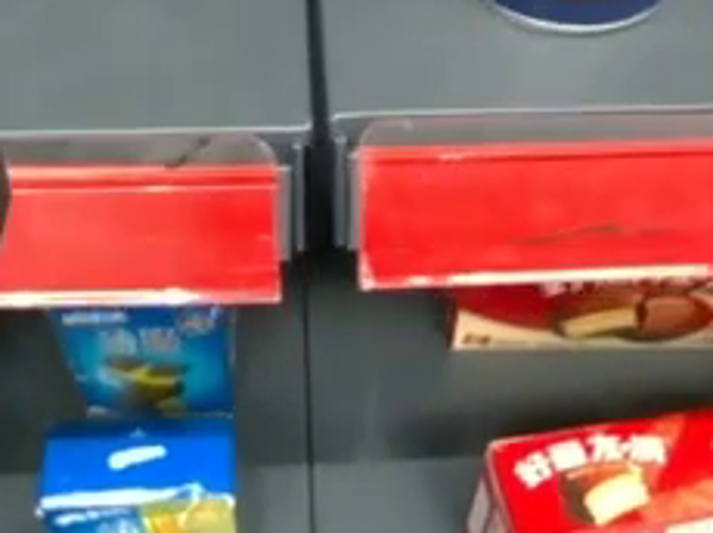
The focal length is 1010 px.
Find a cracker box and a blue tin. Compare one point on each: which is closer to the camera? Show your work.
Cracker box: pixel (627, 506), depth ≈ 51.8 cm
Blue tin: pixel (144, 351), depth ≈ 59.8 cm
Comparison: 51.8 < 59.8
Answer: cracker box
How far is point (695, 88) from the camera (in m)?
0.286
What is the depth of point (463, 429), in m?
0.654
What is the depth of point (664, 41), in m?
0.297
